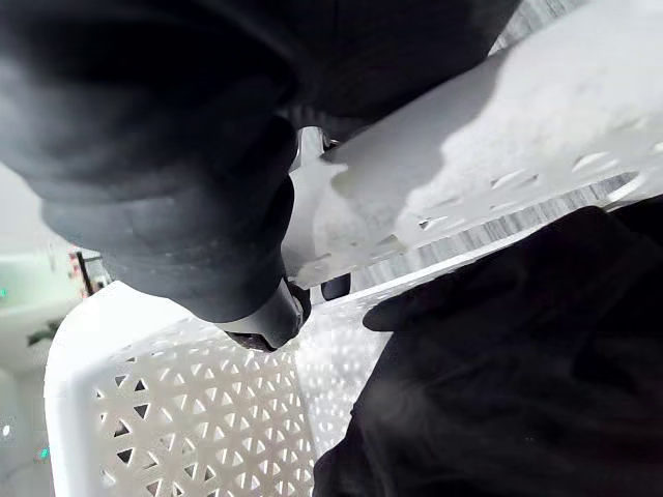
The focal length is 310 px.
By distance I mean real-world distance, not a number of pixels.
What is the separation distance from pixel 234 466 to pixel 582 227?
0.247m

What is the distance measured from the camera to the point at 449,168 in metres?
0.080

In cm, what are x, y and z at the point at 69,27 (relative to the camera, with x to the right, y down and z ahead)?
(-2.6, -2.4, 3.1)

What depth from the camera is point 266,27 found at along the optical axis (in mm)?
42

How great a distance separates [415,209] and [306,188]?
0.104 ft

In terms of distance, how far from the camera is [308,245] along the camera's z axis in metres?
0.096

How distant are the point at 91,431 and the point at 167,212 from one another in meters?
0.154

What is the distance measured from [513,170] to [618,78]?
0.027 metres

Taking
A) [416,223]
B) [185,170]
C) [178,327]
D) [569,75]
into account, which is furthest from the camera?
[178,327]

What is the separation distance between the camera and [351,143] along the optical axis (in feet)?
0.265

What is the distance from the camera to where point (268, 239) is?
0.212 feet

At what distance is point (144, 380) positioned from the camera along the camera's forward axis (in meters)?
0.173

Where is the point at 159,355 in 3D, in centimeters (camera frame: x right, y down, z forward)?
(-9.4, 5.5, 18.0)

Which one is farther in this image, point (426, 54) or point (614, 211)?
point (614, 211)

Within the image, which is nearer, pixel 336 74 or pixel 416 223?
pixel 336 74

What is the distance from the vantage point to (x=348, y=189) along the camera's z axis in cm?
8.4

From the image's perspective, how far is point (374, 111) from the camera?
74mm

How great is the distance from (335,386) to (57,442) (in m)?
0.205

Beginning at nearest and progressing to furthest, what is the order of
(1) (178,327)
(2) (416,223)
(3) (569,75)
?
(3) (569,75) < (2) (416,223) < (1) (178,327)

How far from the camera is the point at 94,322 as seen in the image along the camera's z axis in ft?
0.424

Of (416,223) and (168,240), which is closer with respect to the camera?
(168,240)

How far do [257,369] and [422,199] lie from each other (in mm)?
217

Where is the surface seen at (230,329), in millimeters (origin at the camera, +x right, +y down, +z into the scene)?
(-24, 18, 83)
